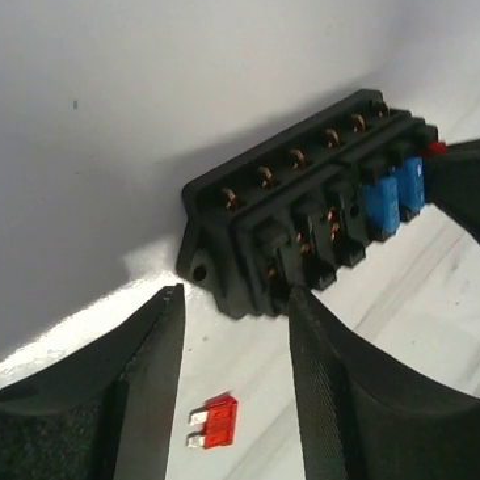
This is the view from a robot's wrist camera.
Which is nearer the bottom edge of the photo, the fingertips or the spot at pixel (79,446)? The spot at pixel (79,446).
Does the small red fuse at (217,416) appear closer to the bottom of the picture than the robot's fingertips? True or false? True.
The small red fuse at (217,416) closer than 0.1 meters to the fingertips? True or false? True.
